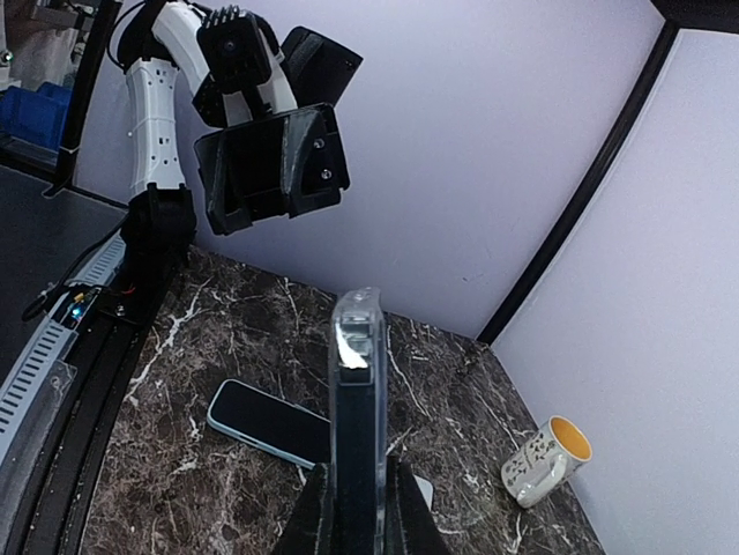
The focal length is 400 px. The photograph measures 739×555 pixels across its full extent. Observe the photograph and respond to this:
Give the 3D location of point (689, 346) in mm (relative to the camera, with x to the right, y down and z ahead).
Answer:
(550, 112, 490)

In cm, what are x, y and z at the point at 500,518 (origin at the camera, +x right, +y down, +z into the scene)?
(19.4, 32.6, 44.8)

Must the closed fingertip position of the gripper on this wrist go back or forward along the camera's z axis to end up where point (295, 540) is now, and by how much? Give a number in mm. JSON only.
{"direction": "back", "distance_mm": 34}

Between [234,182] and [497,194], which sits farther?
[497,194]

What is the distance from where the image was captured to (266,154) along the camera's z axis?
0.827 feet

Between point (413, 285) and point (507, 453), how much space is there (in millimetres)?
415

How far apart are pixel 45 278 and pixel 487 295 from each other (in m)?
0.889

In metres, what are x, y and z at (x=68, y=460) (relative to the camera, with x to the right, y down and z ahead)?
(-0.262, 0.165, 0.265)

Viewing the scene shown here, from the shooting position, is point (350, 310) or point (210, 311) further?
point (210, 311)

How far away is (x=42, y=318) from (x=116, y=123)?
15.71 inches

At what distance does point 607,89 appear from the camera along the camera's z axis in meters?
0.693

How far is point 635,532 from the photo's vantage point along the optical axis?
1.451 ft

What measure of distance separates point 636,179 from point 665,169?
0.074m

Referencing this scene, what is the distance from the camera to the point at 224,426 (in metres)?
0.386

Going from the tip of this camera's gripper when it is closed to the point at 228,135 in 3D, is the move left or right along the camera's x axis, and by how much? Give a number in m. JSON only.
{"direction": "left", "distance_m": 0.085}

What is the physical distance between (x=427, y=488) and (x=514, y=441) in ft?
0.844

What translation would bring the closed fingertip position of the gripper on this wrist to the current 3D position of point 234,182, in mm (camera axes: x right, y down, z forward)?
(-84, -117, 161)

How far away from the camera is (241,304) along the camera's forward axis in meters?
0.602

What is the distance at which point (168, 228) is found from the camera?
449 millimetres

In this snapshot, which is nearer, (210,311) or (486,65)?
(210,311)

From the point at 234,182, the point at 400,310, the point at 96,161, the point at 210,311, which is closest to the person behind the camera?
the point at 234,182

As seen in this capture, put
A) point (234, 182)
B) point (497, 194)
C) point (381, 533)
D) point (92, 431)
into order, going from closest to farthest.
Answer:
1. point (381, 533)
2. point (234, 182)
3. point (92, 431)
4. point (497, 194)

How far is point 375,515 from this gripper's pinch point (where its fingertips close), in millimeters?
23

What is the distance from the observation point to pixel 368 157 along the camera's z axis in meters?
0.706

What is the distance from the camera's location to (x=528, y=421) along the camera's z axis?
0.697 m

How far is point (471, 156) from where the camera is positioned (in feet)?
2.416

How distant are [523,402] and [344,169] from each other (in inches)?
28.73
